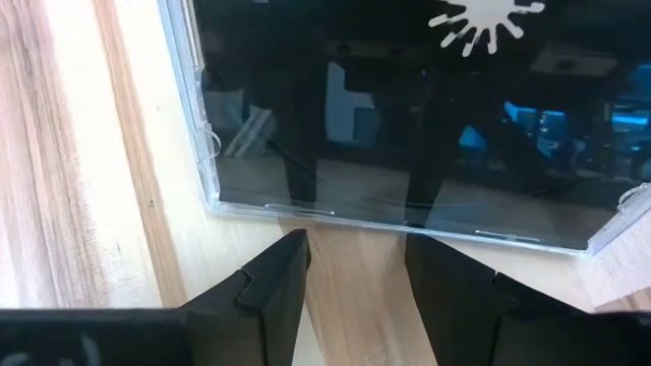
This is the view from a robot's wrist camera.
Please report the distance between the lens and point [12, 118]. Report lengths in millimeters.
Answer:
108 mm.
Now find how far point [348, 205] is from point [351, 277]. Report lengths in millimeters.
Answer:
22 mm.
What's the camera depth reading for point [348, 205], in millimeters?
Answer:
101 mm.
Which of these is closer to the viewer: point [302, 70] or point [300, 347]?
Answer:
Point [302, 70].
